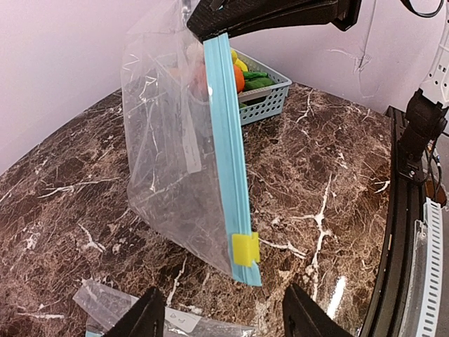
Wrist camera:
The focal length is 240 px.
The real-world width of the small yellow slider is close to 0.4 inches.
